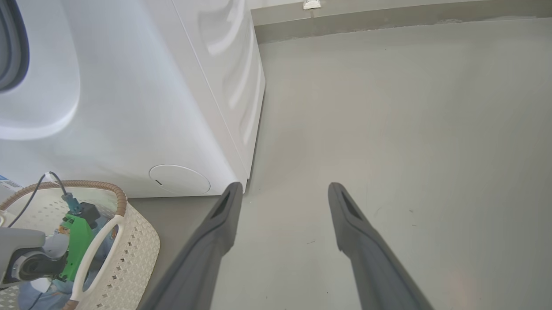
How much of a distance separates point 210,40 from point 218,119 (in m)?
0.109

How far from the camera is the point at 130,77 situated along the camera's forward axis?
230mm

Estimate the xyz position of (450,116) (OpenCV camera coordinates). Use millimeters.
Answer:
(410, -91, 502)

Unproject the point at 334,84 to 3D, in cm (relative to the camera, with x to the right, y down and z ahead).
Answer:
(17.7, -21.4, 66.1)

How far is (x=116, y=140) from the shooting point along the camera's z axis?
0.316 m

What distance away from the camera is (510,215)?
343 millimetres

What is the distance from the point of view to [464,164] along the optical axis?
41.7 centimetres

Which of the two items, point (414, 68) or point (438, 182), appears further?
point (414, 68)

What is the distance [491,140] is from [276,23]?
80.9 centimetres

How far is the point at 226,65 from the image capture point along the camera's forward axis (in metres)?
0.354

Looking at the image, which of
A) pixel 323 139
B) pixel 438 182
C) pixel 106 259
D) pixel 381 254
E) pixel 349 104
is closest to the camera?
pixel 381 254

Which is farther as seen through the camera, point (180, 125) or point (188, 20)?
point (180, 125)

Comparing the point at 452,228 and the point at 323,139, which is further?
the point at 323,139

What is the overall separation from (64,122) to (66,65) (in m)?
0.106

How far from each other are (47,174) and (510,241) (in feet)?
2.663

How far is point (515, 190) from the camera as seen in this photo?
1.204 feet

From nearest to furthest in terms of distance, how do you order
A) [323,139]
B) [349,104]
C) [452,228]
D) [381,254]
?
[381,254] → [452,228] → [323,139] → [349,104]

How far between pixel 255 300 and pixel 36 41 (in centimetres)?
42.6

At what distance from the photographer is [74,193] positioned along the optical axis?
0.389m

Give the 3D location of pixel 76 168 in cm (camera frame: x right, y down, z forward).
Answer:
(-36.0, 2.5, 38.4)

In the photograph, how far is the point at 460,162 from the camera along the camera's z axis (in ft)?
1.381

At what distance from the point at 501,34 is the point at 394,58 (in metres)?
0.404

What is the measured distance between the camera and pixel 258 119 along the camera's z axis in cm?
56.6
